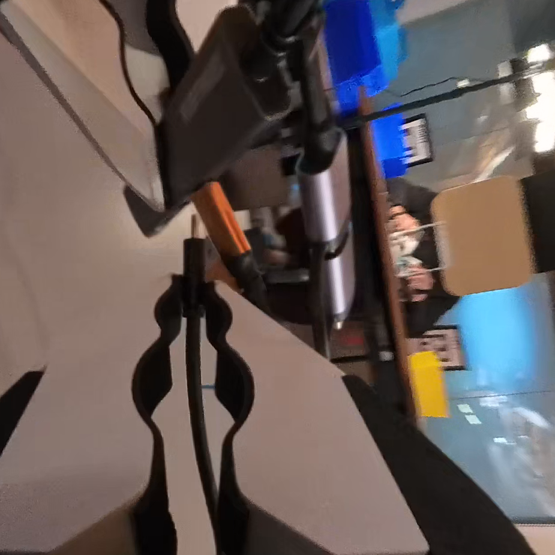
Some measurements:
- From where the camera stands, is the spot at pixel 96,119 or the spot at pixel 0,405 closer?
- The spot at pixel 0,405
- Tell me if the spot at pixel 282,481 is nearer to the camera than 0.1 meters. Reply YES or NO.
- YES
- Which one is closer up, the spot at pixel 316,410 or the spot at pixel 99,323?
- The spot at pixel 316,410
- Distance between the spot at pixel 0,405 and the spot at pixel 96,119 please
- Approximately 0.077 meters
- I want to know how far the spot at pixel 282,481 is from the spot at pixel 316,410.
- Approximately 0.018 meters
